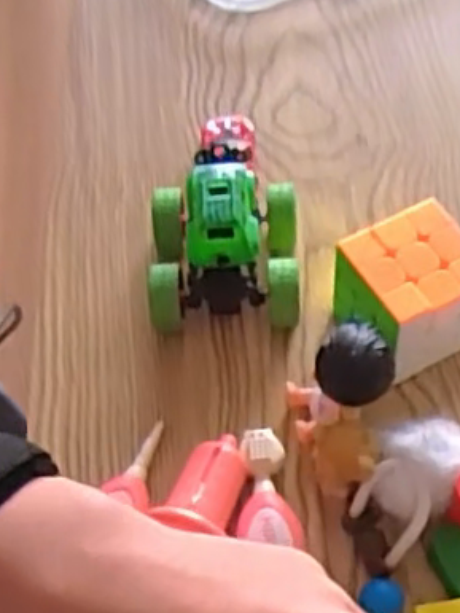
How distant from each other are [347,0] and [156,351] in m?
0.285

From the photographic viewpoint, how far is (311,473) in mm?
453

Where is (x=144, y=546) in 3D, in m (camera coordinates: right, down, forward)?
(-0.027, 0.075, 0.293)

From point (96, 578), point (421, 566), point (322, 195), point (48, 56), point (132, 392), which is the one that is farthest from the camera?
point (48, 56)

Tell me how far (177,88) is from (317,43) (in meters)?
0.097

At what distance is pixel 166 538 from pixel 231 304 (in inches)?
8.21

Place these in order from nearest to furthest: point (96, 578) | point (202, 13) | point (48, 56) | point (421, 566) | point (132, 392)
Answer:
point (96, 578) < point (421, 566) < point (132, 392) < point (202, 13) < point (48, 56)

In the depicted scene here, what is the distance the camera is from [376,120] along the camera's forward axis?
579 millimetres

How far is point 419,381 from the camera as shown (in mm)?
482

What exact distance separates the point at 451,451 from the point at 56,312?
0.753 feet

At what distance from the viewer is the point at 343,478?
420mm

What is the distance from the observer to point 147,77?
0.605m

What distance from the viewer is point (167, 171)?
56.7cm

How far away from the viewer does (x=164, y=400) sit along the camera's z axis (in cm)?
48.7

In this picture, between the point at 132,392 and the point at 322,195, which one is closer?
the point at 132,392

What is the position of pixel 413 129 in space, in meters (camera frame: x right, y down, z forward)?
(0.108, -0.103, 0.574)

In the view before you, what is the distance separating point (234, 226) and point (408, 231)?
0.084 meters

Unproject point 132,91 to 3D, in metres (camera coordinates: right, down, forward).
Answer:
(-0.059, -0.131, 0.602)

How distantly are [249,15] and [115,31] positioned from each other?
87 mm

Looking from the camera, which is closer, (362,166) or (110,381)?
(110,381)

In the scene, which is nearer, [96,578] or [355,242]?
[96,578]

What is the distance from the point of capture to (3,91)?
122.1cm

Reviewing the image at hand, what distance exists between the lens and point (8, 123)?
1.182 metres
